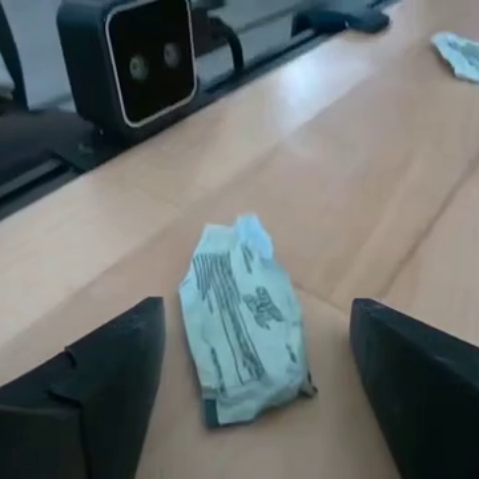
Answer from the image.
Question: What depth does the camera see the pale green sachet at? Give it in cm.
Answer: 10.7 cm

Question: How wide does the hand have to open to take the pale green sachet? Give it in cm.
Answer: 2.9 cm

